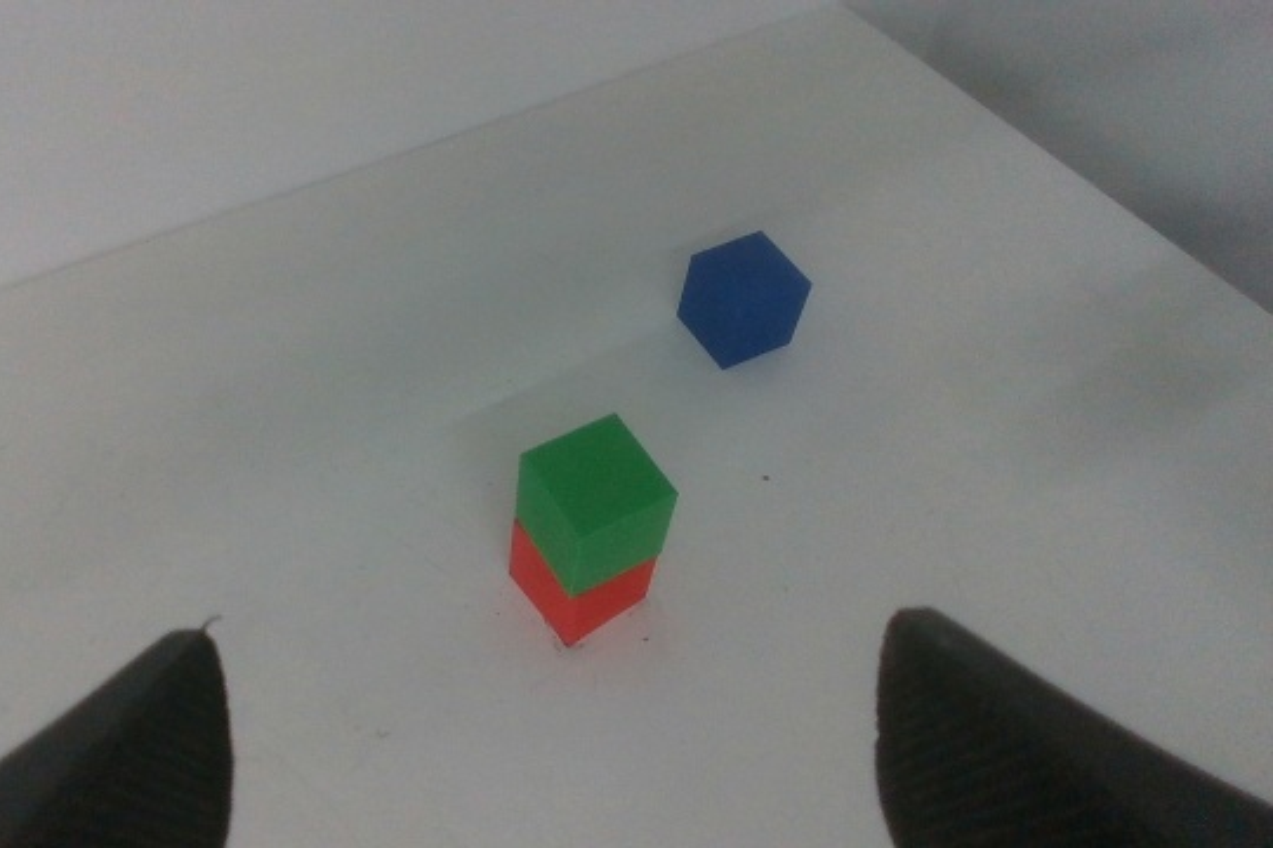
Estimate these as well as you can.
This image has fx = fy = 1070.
Is the breadth of the blue cube smaller than 130mm? (Y/N) Answer: Y.
